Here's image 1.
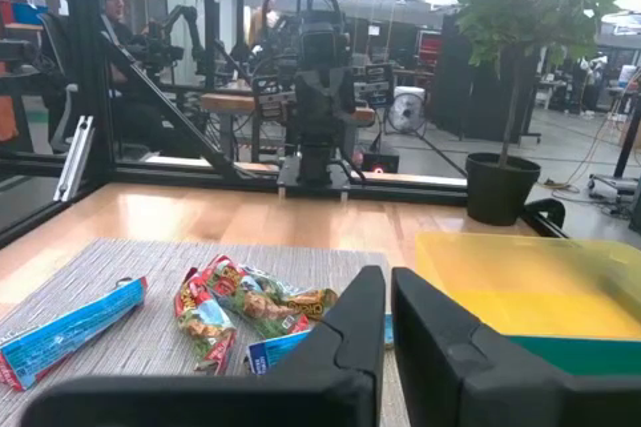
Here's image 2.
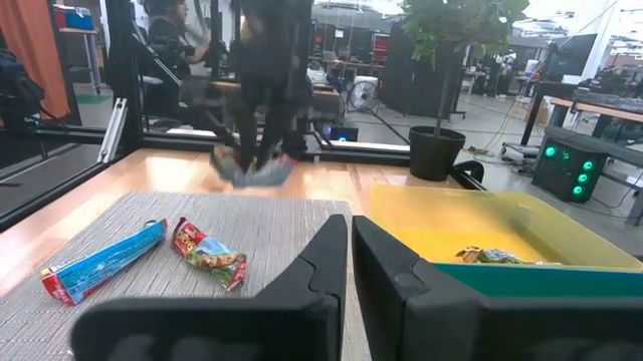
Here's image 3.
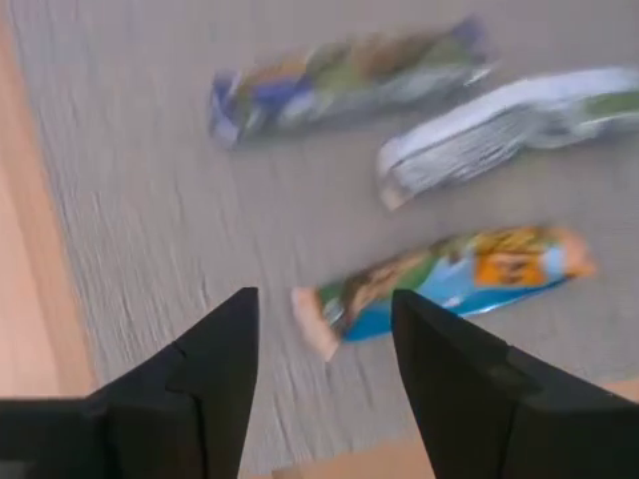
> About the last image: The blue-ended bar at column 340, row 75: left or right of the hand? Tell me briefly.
Going by the photo, right.
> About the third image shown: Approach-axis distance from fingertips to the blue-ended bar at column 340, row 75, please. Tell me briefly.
10.7 cm more.
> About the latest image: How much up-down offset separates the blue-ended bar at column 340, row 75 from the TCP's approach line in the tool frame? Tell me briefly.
Just 5.7 cm up.
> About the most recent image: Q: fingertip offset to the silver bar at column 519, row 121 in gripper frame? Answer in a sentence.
You'd move 8.5 cm right, 3.9 cm up and 8.8 cm forward.
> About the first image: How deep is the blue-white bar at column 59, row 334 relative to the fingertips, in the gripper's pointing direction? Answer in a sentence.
I'd say 17.2 cm.
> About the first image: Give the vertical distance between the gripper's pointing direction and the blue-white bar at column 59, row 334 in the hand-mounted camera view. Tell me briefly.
Target offset 13.6 cm down.
